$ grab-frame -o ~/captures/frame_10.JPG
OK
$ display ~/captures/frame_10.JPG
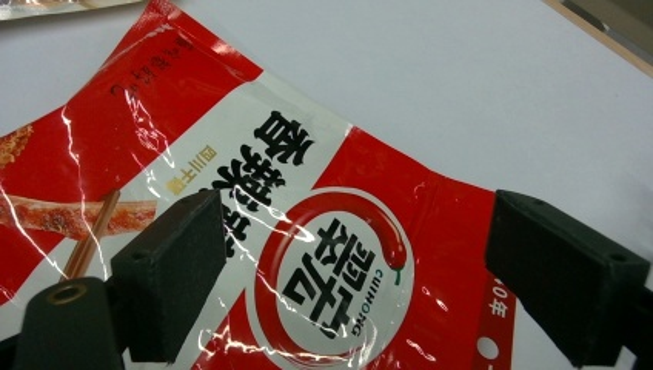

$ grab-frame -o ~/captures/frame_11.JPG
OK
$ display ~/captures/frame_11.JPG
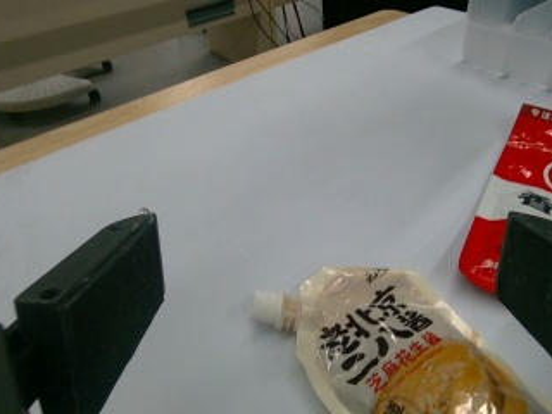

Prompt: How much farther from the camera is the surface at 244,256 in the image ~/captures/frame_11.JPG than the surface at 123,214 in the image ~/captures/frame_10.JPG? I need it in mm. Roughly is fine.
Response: 141 millimetres.

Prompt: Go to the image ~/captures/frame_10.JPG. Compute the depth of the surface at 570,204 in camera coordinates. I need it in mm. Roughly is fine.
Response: About 202 millimetres.

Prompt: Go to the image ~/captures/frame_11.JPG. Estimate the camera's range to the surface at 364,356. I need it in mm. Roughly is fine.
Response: About 193 millimetres.

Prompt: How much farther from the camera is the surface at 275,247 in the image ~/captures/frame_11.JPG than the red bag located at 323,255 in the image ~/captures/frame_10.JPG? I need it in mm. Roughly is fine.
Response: 122 millimetres.

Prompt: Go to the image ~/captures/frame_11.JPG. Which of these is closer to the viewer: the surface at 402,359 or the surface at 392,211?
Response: The surface at 402,359.

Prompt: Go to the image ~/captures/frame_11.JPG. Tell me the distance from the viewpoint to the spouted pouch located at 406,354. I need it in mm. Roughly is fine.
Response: About 186 millimetres.

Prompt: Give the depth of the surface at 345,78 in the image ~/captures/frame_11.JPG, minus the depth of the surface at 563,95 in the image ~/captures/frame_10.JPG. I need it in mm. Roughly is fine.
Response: 181 millimetres.

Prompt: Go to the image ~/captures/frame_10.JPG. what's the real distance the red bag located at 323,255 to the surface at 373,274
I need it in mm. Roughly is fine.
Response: About 22 millimetres.

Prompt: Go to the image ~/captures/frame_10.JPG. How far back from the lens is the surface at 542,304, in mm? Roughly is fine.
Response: About 76 millimetres.

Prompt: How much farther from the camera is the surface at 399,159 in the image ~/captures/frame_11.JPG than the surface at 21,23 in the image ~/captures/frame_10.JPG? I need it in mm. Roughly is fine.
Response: 157 millimetres.

